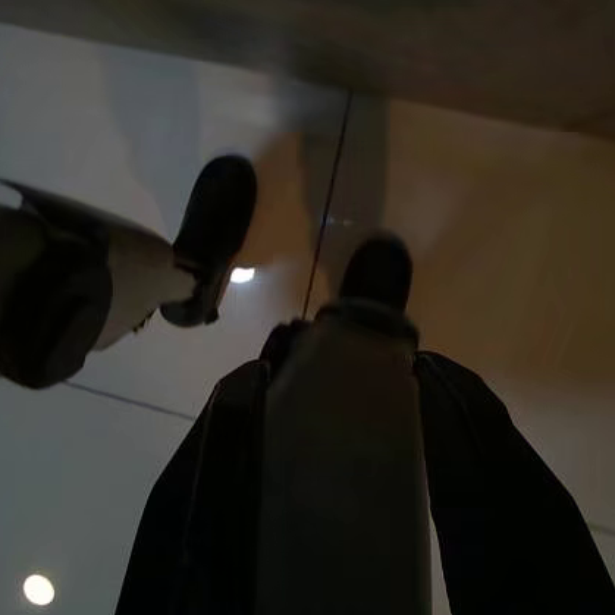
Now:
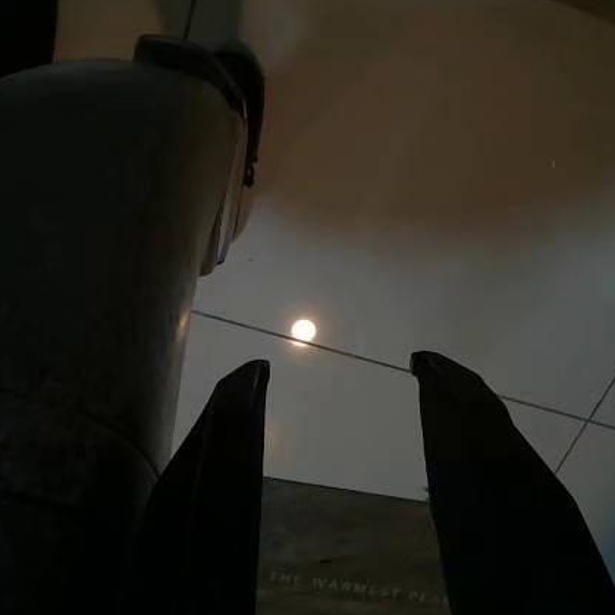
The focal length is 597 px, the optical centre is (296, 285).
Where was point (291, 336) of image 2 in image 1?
hidden
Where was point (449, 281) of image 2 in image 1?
[594, 454]
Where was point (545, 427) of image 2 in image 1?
out of view
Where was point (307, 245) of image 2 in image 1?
hidden
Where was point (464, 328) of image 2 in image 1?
out of view
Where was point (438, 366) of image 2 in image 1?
on the gripper
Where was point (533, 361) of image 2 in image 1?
out of view
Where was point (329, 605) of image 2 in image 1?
out of view
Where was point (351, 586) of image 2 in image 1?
out of view
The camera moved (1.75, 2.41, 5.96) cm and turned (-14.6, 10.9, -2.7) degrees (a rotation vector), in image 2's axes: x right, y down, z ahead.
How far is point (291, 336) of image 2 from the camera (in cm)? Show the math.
Match in image 1: hidden, so can't triangulate
Depth by eye ≈ 63.4 cm
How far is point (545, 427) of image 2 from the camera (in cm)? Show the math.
Match in image 1: out of view, so can't triangulate
Depth by eye ≈ 68.3 cm
